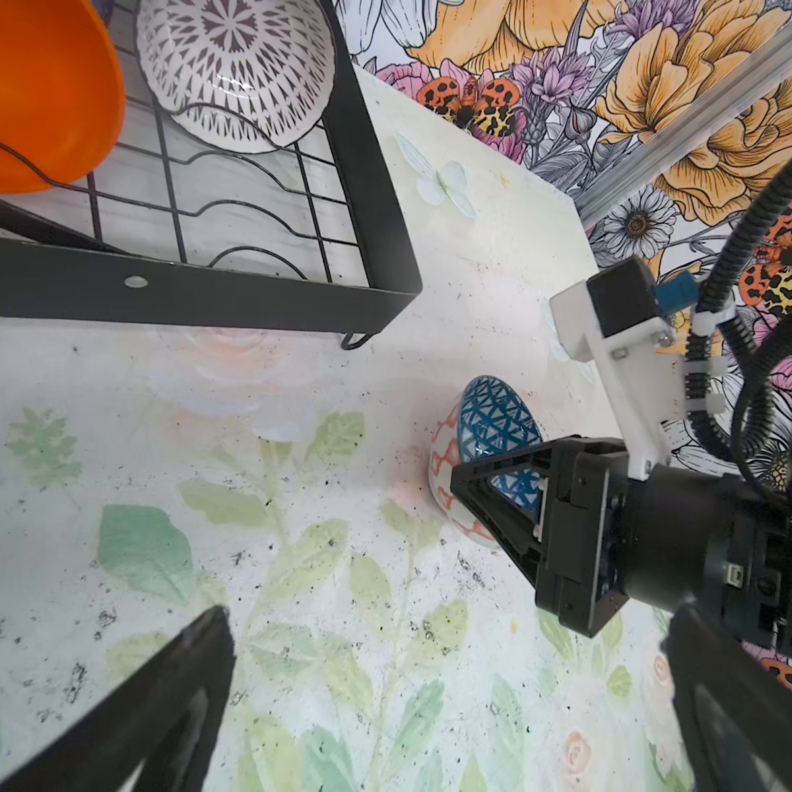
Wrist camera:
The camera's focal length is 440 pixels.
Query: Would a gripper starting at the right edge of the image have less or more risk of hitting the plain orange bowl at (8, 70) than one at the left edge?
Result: less
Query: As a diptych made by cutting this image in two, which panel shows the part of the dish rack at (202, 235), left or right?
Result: left
